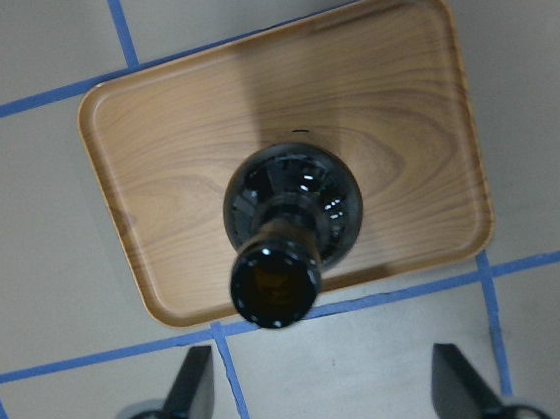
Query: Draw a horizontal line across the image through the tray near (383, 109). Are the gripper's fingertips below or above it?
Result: The gripper's fingertips appear below the tray near (383, 109) in the image.
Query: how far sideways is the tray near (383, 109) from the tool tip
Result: It comes to 0.066 m right.
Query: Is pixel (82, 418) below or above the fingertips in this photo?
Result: In the photo, pixel (82, 418) is below the fingertips.
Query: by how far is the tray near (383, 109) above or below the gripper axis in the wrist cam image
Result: Should be 0.108 m up.
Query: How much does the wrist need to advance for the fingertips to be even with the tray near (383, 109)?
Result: Something like 0.221 m.
